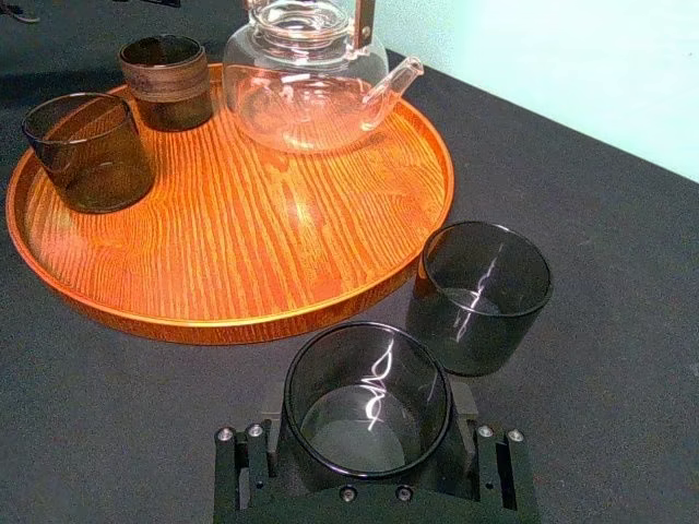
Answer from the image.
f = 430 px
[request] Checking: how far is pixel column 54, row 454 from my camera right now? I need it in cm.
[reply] ~20.0 cm
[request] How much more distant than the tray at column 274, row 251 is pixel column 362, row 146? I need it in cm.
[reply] ~8.8 cm
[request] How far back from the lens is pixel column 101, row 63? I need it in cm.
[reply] ~47.4 cm
